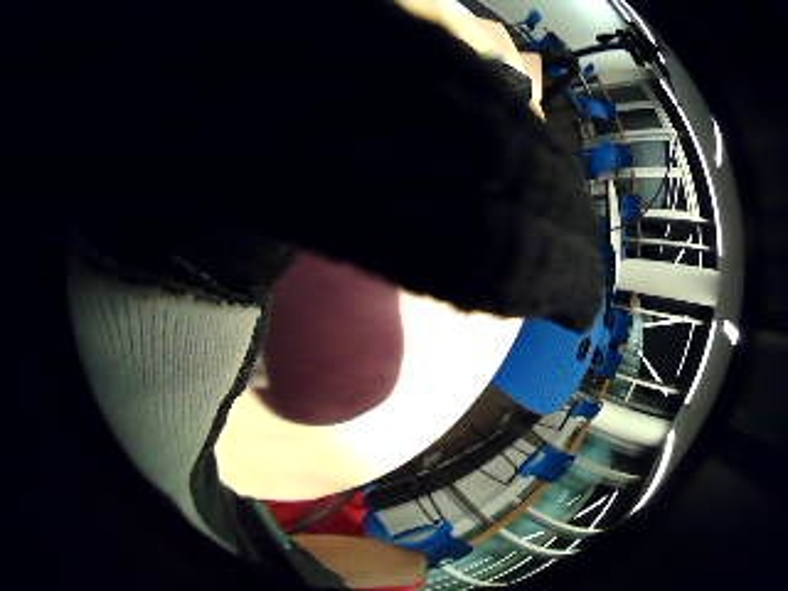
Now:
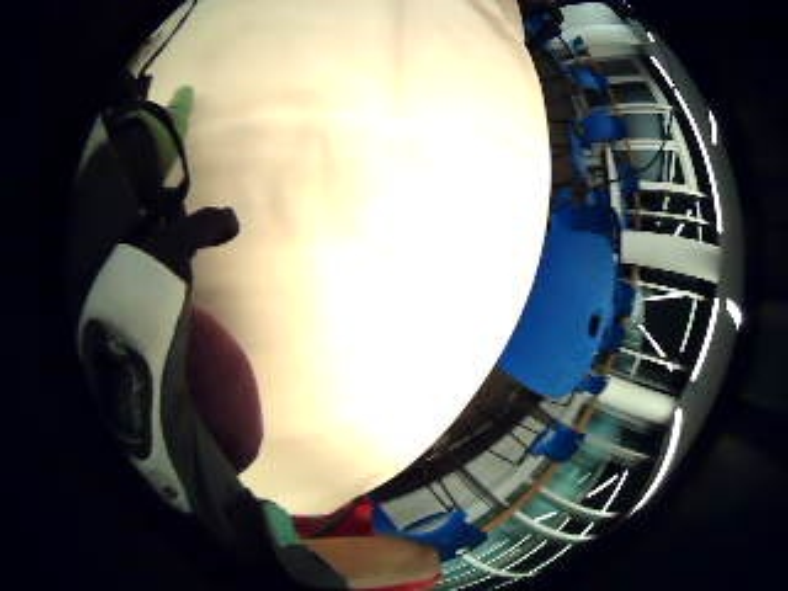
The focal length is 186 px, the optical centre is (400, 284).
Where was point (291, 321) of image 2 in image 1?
[363, 342]
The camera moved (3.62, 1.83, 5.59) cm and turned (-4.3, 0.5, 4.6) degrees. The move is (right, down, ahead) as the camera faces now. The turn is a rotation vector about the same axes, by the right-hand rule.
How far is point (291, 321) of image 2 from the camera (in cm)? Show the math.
In image 1: (363, 342)
Lens distortion: too large to triangulate
Estimated depth ≈ 10.1 cm
